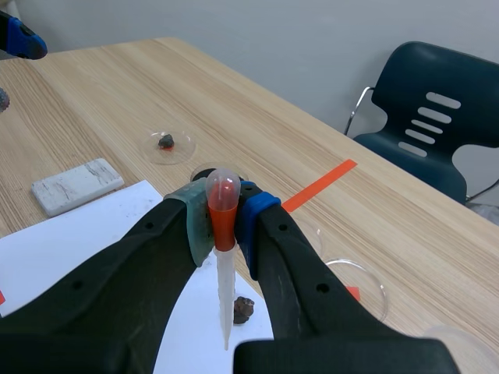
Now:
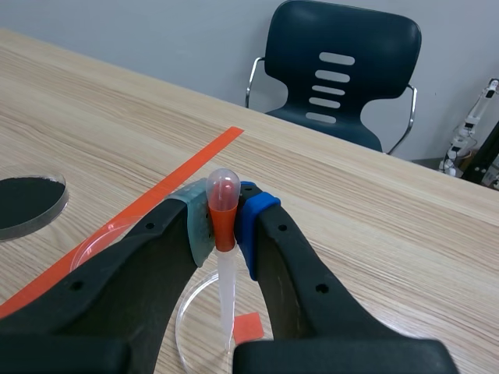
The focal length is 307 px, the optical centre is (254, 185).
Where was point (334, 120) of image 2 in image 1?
[425, 154]
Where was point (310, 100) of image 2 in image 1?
[406, 131]
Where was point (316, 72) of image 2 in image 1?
[419, 109]
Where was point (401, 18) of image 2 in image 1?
out of view
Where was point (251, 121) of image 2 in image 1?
[361, 155]
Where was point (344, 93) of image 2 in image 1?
[441, 132]
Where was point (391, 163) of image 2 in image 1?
[469, 216]
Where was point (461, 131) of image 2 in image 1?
out of view
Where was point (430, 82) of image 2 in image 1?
out of view
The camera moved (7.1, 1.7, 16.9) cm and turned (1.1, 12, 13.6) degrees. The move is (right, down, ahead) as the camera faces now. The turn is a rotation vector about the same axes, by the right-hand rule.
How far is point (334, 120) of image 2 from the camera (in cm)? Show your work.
In image 1: (425, 154)
Lens distortion: small
Corrected for the turn = (425, 154) rotated by (-1.1, -12, -13.6) degrees = (339, 133)
Shift in y = 133 - 120 = 13 px
Pixels from centre = 133 - 185 = -52 px
Depth = (focal length × move down - pixels from centre × move ahead) / shift = (307 × 1.7 - (-52) × 16.9) / 13 = (521.9 - (-878.8)) / 13 = 1400.7 / 13 = 107.7 cm
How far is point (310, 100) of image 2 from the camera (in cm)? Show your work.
In image 1: (406, 131)
Lens distortion: small
Corrected for the turn = (406, 131) rotated by (-1.1, -12, -13.6) degrees = (318, 116)
Shift in y = 116 - 100 = 16 px
Pixels from centre = 116 - 185 = -69 px
Depth = (focal length × move down - pixels from centre × move ahead) / shift = (307 × 1.7 - (-69) × 16.9) / 16 = (521.9 - (-1166.1)) / 16 = 1688 / 16 = 105.5 cm
